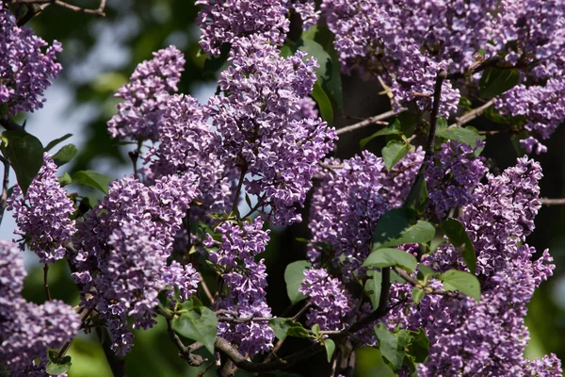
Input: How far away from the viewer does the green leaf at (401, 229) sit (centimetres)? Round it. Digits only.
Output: 91
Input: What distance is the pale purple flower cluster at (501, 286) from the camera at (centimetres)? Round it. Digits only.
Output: 92
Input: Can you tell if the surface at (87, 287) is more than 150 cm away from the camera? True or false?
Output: False.
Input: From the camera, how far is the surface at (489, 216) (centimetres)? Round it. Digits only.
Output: 97
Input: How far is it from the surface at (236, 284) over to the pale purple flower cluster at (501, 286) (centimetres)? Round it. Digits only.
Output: 22
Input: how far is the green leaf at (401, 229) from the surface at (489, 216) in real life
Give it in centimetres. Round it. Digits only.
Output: 10
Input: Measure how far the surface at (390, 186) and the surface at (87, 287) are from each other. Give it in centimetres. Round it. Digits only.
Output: 32
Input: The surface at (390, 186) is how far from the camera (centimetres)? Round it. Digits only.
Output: 113
